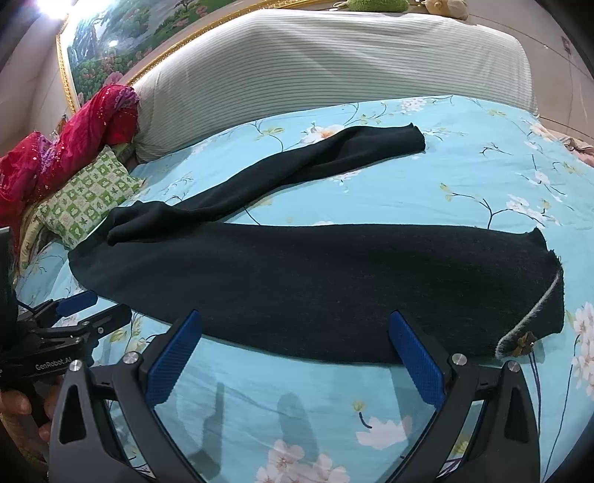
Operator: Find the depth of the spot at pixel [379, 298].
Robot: I'd say 12.6 centimetres.
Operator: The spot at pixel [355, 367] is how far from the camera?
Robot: About 10.5 centimetres from the camera.
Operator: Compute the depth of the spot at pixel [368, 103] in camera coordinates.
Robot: 43.4 centimetres from the camera.
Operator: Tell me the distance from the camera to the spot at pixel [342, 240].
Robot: 16.0 centimetres or so.
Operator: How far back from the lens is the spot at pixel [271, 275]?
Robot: Depth: 16.7 centimetres.
